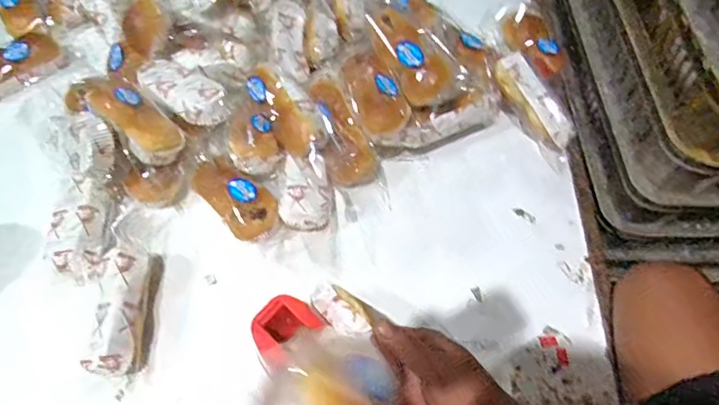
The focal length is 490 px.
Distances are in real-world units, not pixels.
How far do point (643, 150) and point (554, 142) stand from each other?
0.118 metres

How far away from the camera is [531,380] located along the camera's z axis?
1.847 feet

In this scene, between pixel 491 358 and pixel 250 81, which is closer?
pixel 491 358

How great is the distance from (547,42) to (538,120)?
14.6 centimetres

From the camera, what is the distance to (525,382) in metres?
0.563

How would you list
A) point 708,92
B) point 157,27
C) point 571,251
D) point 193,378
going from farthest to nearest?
point 157,27
point 571,251
point 193,378
point 708,92

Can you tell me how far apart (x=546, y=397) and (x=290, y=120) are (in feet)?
1.465

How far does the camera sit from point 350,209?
664 mm

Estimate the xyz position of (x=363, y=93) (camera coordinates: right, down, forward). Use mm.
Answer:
(5, -143, 647)

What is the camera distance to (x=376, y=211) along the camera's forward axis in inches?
26.21

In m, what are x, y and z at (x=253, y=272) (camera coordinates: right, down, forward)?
(-0.131, 0.087, 0.614)

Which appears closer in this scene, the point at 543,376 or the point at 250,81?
the point at 543,376

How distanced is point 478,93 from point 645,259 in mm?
344

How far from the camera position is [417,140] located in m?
0.662

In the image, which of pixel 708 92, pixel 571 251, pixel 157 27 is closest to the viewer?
pixel 708 92

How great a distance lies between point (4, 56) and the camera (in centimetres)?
74.6

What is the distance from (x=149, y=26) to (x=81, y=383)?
0.490m

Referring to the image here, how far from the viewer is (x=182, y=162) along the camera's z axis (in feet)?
2.097

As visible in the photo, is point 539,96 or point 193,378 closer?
point 193,378

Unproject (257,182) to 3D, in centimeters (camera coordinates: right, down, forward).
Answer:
(-13.1, -2.6, 63.7)

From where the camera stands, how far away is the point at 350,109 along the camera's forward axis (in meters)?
0.640

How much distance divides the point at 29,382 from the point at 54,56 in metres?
0.495

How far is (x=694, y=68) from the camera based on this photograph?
0.496 metres
